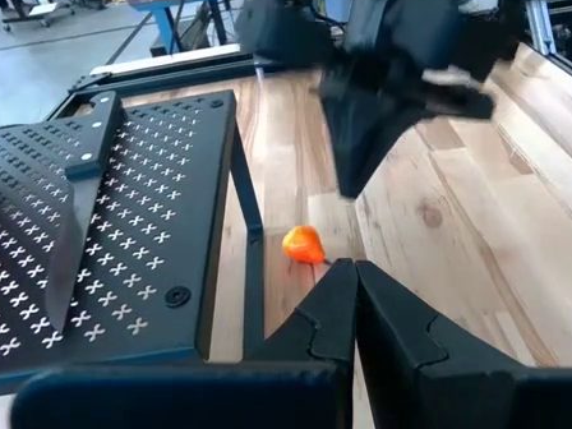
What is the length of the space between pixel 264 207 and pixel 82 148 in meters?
0.199

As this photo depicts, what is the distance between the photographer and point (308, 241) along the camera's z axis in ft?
1.093

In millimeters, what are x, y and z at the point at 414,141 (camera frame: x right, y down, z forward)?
(145, -83, 457)

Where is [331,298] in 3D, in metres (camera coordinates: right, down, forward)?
(0.009, 0.016, 0.080)

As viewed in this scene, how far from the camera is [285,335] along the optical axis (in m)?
0.067

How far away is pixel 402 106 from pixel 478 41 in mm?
68

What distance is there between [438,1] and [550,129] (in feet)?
0.975

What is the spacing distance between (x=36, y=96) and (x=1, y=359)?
3.514 meters

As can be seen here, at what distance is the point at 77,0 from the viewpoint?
4954 mm

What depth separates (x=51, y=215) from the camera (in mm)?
210

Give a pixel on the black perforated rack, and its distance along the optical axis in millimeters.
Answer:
(14, 252), 191 millimeters

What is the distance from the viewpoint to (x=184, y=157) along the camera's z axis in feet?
0.775

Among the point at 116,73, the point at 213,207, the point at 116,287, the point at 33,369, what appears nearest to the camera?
the point at 33,369

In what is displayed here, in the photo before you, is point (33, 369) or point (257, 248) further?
point (257, 248)

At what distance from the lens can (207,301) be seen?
0.515 ft

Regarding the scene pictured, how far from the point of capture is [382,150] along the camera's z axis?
0.286 metres

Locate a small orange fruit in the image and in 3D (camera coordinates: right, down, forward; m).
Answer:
[304,245], at (0.016, 0.025, 0.333)

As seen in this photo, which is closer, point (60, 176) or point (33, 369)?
point (33, 369)

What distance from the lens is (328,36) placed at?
0.241 meters
